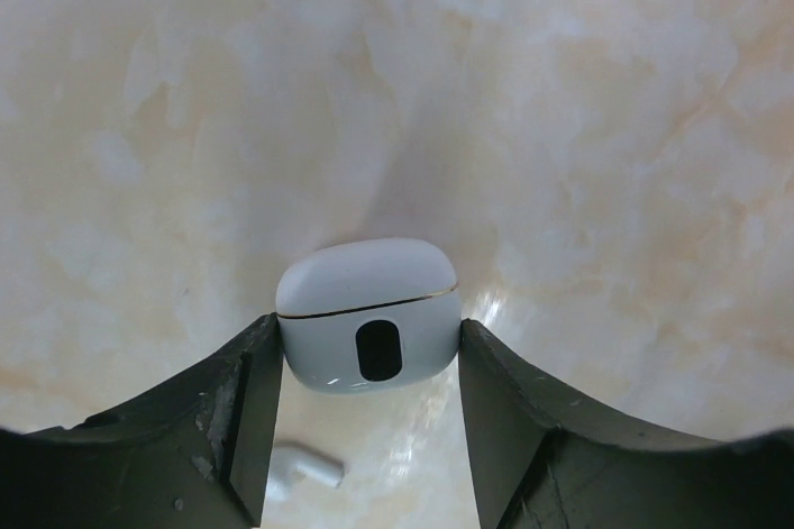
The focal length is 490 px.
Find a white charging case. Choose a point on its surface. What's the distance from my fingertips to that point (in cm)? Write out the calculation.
Where the fingertips would meet: at (368, 333), depth ≈ 14.9 cm
White charging case: at (368, 298), depth ≈ 13.1 cm
Forward = object depth - fingertip depth = 13.1 - 14.9 = -1.8 cm
Right of the fingertips ≈ 0.0 cm
Down from the fingertips ≈ -1.2 cm
Distance = sqrt(forward^2 + right^2 + down^2) = sqrt((-1.8)^2 + 0.0^2 + (-1.2)^2) = 2.2 cm
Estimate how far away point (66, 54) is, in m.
0.14
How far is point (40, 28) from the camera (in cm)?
13.4
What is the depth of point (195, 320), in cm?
15.7
